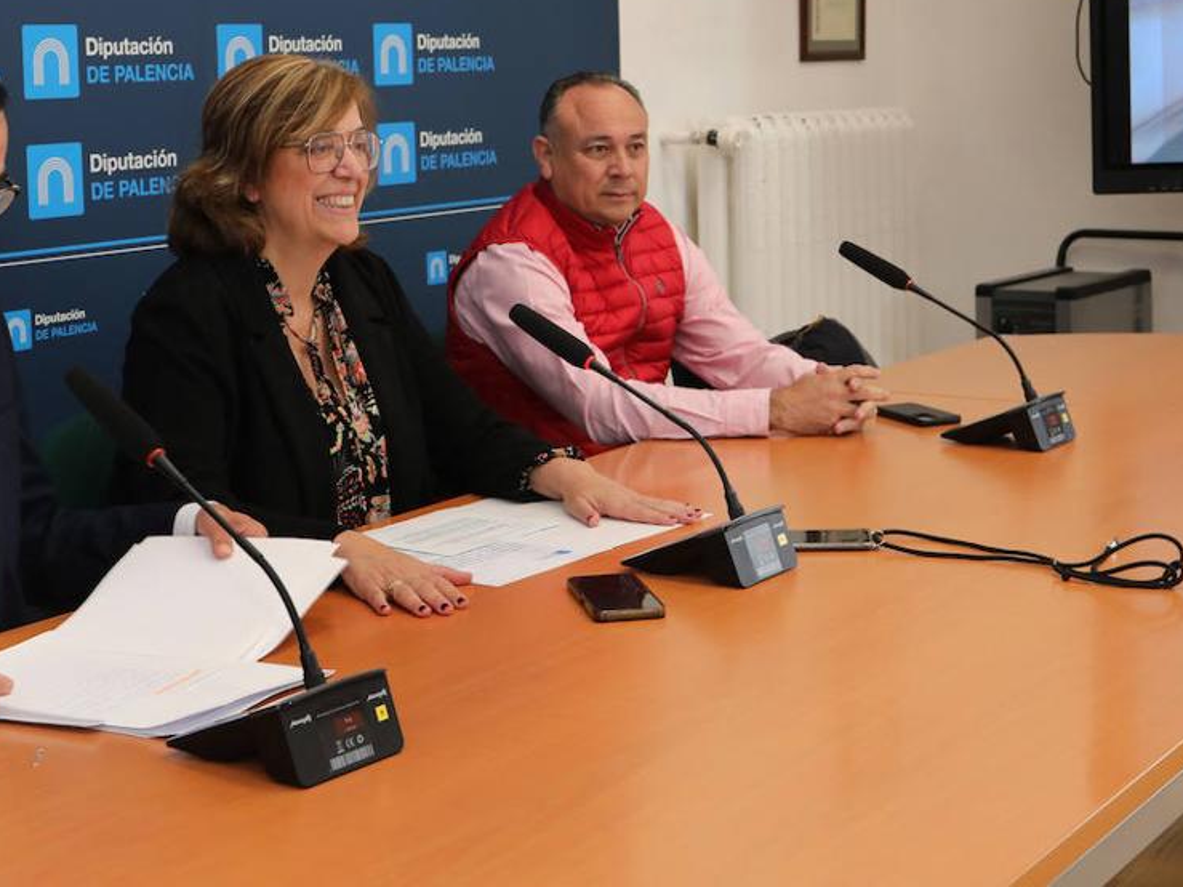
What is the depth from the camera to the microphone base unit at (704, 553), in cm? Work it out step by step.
Opposite edges: (627, 566), (781, 508)
True span parallel to the image plane ~ 18.7 cm
Span in the image = sqrt((781 - 627)**2 + (566 - 508)**2) = 165 px
Focal length ~ 1890 px
Depth = focal length * true span / span in the image = 1890 * 18.7 / 165 = 214.2 cm
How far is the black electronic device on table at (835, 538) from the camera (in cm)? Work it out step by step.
Opposite edges: (793, 540), (879, 539)
True span parallel to the image plane ~ 10.4 cm
Span in the image = sqrt((879 - 793)**2 + (540 - 539)**2) = 86 px
Depth = focal length * true span / span in the image = 1890 * 10.4 / 86 = 228.6 cm
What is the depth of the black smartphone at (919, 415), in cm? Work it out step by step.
Opposite edges: (878, 405), (959, 424)
True span parallel to the image plane ~ 13.7 cm
Span in the image = sqrt((959 - 878)**2 + (424 - 405)**2) = 83 px
Depth = focal length * true span / span in the image = 1890 * 13.7 / 83 = 312.0 cm
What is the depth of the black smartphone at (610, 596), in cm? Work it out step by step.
Opposite edges: (567, 580), (664, 616)
True span parallel to the image plane ~ 11.1 cm
Span in the image = sqrt((664 - 567)**2 + (616 - 580)**2) = 103 px
Depth = focal length * true span / span in the image = 1890 * 11.1 / 103 = 203.7 cm
